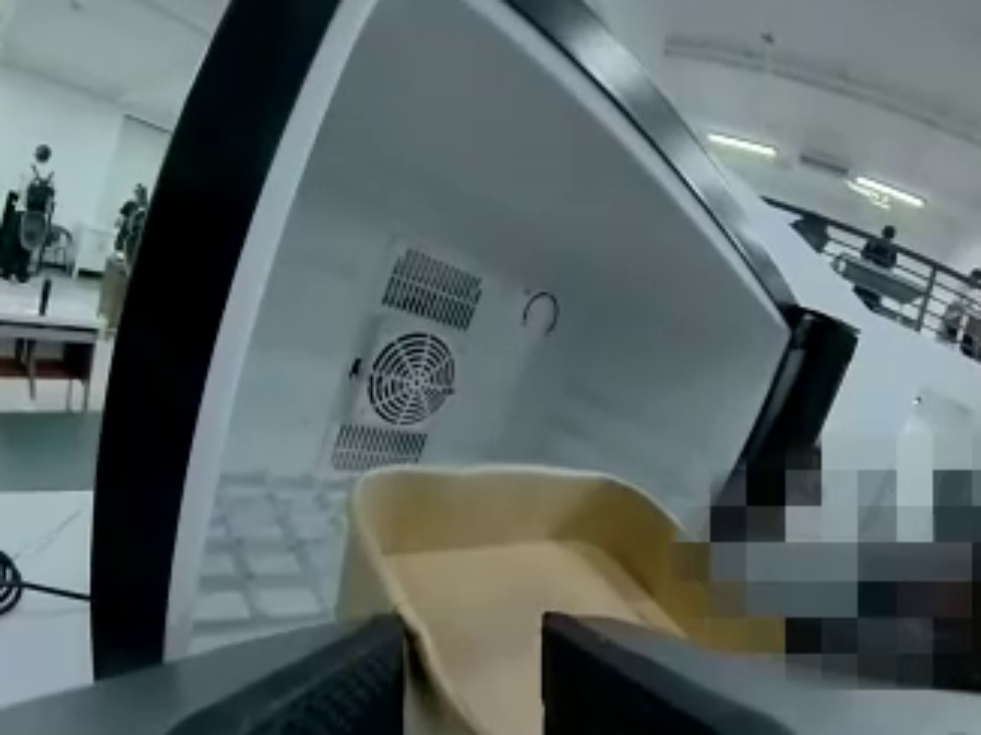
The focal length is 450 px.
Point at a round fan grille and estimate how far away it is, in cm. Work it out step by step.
Position in the image: (410, 378)
Edges: (410, 335), (410, 423)
Span in the image = 423 - 335 = 88 px
Physical span ~ 7.5 cm
Distance from the camera = focal length * physical span / span in the image = 450 * 7.5 / 88 = 38.4 cm
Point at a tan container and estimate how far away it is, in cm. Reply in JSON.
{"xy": [476, 549], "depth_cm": 16.3}
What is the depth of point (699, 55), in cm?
421.2
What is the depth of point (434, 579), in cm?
14.7
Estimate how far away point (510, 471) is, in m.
0.16
